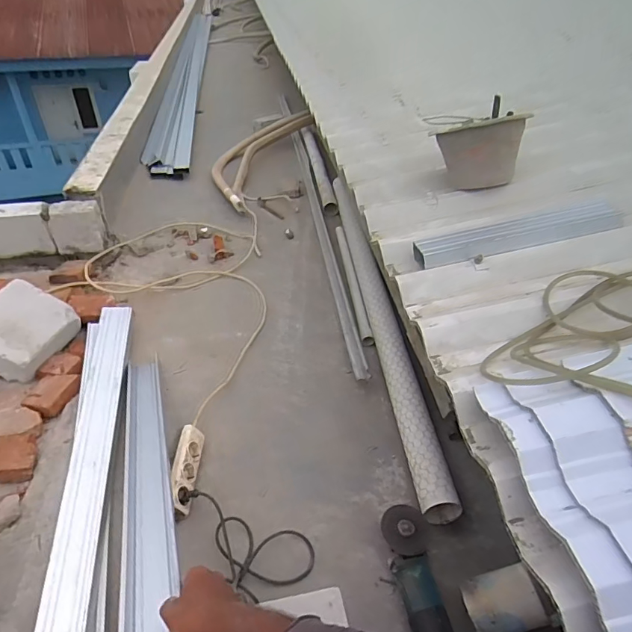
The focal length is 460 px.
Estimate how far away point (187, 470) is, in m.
0.948
